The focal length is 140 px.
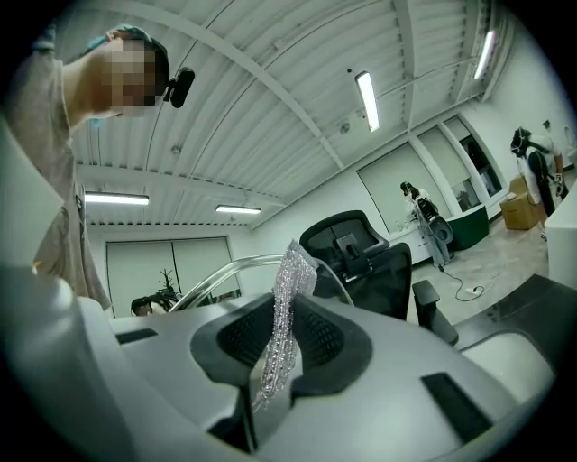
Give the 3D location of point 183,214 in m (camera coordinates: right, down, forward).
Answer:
(-2.547, -0.322, 2.848)

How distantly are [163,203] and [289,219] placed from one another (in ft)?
10.689

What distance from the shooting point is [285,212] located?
13.902 ft

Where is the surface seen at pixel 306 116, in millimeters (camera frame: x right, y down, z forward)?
(260, -1496, 1536)

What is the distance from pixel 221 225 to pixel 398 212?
499.2 cm

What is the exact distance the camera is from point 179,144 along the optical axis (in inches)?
53.12

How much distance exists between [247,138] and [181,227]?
10.132 ft

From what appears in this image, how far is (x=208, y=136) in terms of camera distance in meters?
1.452

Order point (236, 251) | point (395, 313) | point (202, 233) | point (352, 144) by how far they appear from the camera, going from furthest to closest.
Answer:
point (236, 251) → point (202, 233) → point (352, 144) → point (395, 313)

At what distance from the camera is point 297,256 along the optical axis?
0.376 feet

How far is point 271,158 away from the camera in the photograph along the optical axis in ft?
7.658

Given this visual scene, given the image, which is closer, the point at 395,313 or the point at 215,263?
the point at 395,313

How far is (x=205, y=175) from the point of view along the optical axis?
2085mm

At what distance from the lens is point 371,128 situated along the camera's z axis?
1.782 meters

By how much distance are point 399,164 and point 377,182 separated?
0.723 meters

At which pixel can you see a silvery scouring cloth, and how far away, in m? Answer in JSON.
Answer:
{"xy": [291, 280], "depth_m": 0.109}

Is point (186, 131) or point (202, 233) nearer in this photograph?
point (186, 131)

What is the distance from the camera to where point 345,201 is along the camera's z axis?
10.616 ft
